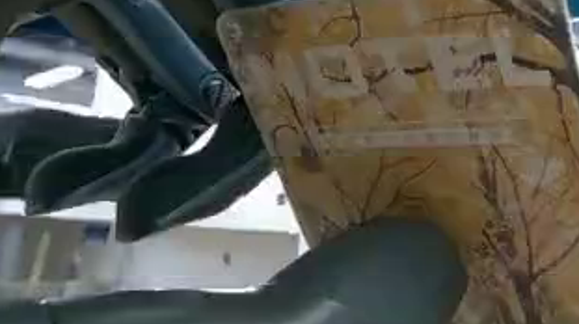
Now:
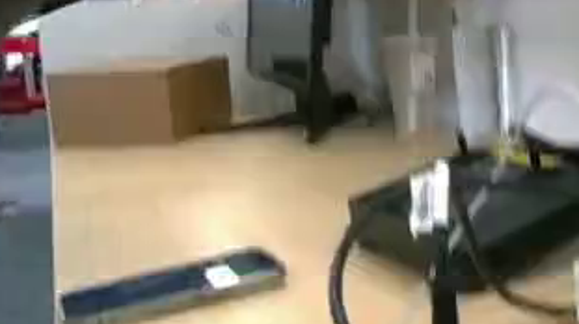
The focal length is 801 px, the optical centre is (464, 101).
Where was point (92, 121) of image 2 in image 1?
out of view
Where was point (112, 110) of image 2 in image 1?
out of view
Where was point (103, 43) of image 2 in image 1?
out of view
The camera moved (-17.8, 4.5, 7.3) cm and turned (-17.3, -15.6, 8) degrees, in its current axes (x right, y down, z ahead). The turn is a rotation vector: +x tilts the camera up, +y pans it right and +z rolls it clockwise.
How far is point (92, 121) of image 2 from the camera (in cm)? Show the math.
Same point in image 1: out of view, so can't triangulate
Depth by eye ≈ 123.7 cm
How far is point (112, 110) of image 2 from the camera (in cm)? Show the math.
Same point in image 1: out of view, so can't triangulate
Depth by eye ≈ 122.9 cm
